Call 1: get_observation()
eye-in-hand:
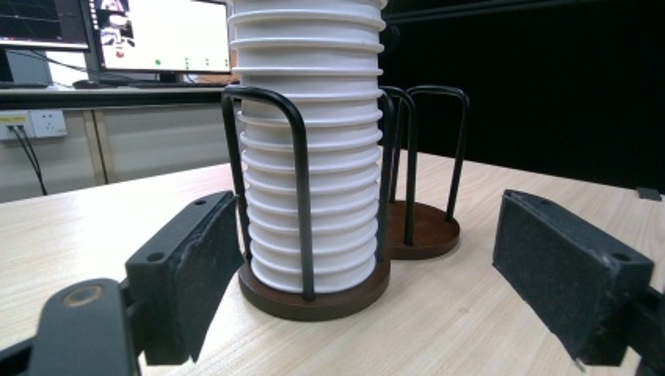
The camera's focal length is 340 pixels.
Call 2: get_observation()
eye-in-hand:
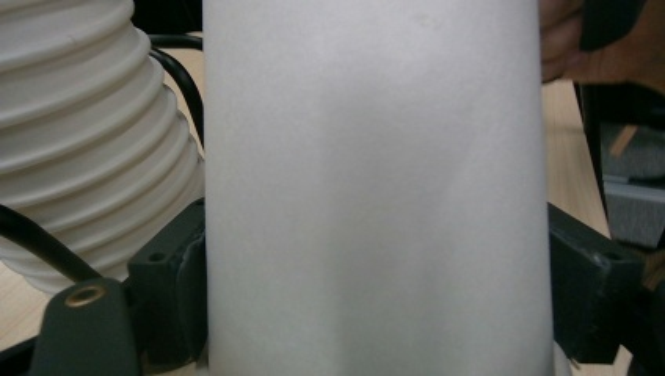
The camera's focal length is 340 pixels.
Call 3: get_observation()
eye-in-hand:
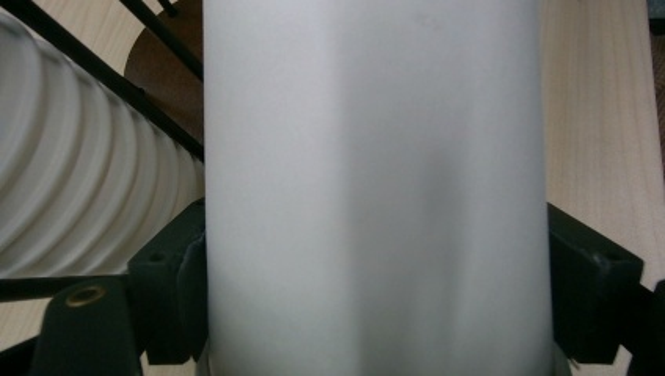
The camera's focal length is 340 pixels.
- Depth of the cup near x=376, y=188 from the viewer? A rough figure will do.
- 0.05 meters
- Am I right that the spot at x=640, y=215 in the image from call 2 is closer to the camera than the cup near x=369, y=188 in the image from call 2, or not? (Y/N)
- N
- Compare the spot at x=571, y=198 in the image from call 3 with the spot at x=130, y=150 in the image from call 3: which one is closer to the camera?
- the spot at x=130, y=150 in the image from call 3
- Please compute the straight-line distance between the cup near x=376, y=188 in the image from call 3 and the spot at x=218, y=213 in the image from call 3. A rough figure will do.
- 0.03 meters
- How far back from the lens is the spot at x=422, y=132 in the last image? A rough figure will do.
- 0.05 meters
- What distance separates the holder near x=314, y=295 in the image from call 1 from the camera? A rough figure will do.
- 0.20 meters
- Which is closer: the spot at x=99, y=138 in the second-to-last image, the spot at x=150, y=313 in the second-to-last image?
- the spot at x=150, y=313 in the second-to-last image
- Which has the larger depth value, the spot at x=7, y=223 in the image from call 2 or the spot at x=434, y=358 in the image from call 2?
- the spot at x=7, y=223 in the image from call 2
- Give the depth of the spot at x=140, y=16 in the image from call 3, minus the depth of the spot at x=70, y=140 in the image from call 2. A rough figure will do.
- 0.03 meters
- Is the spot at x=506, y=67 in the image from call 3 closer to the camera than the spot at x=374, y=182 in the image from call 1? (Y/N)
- Y
